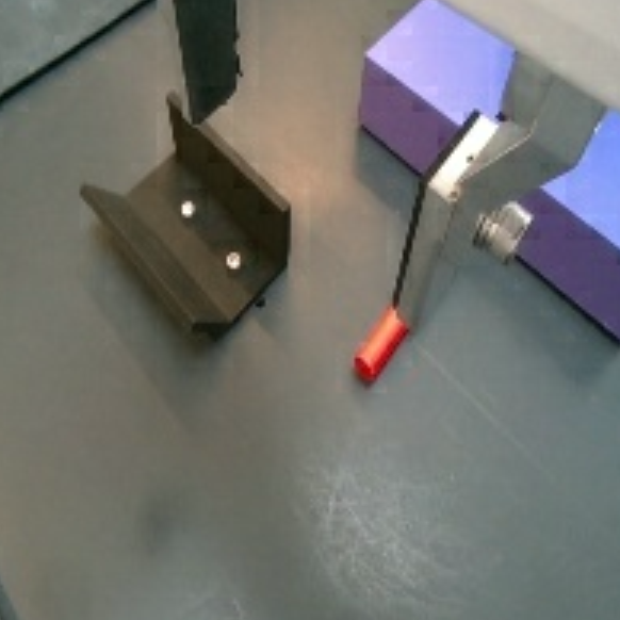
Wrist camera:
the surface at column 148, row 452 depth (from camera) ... 0.297 meters
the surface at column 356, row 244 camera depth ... 0.368 meters
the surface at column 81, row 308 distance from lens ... 0.334 meters
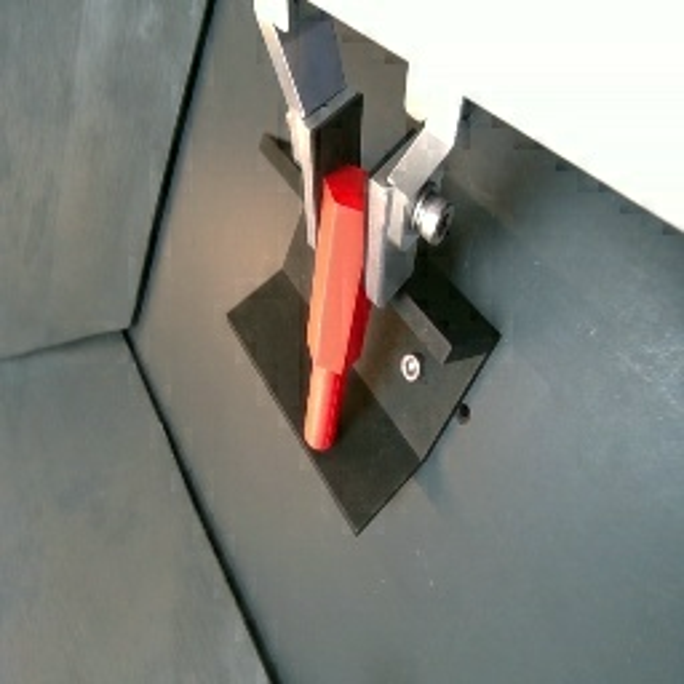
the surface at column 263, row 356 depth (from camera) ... 0.227 meters
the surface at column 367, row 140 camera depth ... 0.217 meters
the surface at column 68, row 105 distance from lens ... 0.321 meters
